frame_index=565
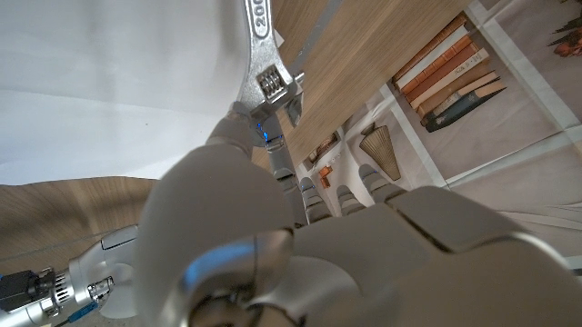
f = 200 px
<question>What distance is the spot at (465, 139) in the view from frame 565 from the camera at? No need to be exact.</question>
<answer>About 366 millimeters.</answer>
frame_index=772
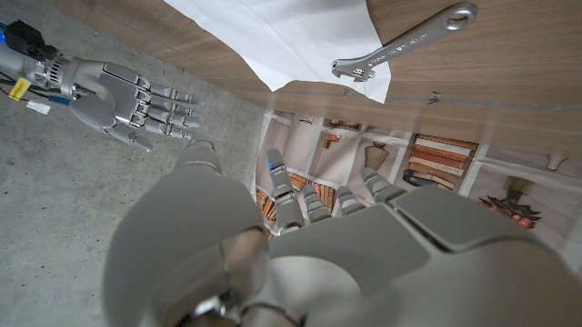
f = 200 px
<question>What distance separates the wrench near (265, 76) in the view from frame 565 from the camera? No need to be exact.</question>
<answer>About 137 millimeters.</answer>
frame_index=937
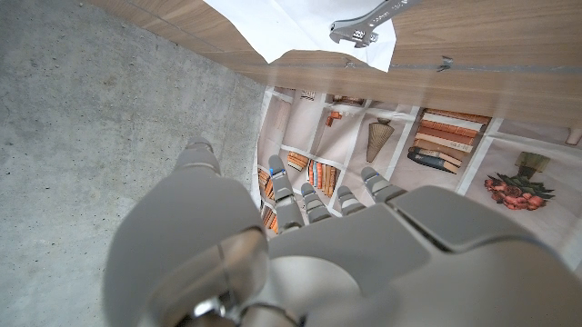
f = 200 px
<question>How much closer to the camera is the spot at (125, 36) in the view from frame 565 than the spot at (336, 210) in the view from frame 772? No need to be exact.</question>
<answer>596 millimeters.</answer>
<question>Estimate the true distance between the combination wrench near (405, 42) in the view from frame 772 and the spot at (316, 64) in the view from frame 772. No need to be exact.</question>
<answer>About 160 millimeters.</answer>
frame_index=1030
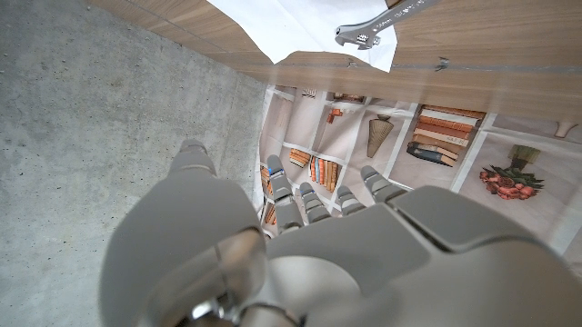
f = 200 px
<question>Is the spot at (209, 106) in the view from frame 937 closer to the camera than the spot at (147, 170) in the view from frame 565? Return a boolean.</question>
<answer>False</answer>
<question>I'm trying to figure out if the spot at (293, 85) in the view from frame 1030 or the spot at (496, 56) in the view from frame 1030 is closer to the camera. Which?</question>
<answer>The spot at (496, 56) in the view from frame 1030.</answer>
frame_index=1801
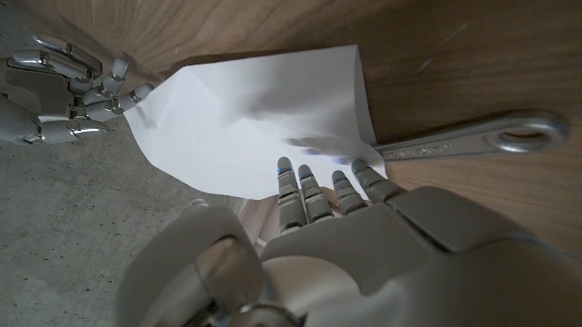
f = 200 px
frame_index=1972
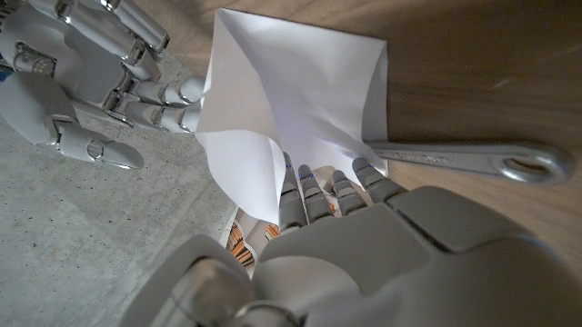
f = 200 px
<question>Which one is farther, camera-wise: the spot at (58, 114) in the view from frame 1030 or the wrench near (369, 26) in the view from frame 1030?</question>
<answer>The spot at (58, 114) in the view from frame 1030.</answer>
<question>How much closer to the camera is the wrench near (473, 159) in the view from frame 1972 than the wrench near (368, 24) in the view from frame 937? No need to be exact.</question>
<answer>146 millimeters.</answer>
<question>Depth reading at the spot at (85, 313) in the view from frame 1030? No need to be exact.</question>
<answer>About 791 millimeters.</answer>
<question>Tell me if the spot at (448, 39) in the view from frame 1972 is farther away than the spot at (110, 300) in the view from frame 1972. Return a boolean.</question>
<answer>False</answer>
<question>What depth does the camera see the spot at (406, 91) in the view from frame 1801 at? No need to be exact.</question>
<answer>About 101 millimeters.</answer>
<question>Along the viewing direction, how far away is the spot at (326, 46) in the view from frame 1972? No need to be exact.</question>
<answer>About 110 millimeters.</answer>
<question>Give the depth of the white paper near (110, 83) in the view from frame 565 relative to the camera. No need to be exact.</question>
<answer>About 191 millimeters.</answer>
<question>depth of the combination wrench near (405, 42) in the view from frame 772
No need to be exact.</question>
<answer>About 221 millimeters.</answer>
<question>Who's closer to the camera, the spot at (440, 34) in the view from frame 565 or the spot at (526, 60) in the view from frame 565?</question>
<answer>The spot at (526, 60) in the view from frame 565.</answer>
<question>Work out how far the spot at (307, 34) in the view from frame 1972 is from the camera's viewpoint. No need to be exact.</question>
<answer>About 113 millimeters.</answer>
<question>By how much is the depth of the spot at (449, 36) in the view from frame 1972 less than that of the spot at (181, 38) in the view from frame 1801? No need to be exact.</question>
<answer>89 millimeters.</answer>
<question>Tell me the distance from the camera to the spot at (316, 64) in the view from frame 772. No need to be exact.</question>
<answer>About 354 millimeters.</answer>
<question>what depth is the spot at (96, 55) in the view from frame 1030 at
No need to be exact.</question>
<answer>About 609 millimeters.</answer>
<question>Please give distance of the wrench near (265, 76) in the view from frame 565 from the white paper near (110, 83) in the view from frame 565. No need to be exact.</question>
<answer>About 162 millimeters.</answer>
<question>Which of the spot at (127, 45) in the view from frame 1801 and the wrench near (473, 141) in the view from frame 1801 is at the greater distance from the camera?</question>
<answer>The spot at (127, 45) in the view from frame 1801.</answer>
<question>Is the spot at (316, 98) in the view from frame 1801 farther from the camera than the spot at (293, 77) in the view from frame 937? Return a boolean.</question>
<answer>False</answer>
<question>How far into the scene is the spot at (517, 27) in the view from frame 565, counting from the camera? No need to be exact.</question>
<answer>About 301 millimeters.</answer>
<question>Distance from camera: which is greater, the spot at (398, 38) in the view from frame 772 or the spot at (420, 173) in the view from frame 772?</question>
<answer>The spot at (420, 173) in the view from frame 772.</answer>
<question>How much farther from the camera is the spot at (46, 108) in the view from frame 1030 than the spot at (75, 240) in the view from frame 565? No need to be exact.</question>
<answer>143 millimeters.</answer>
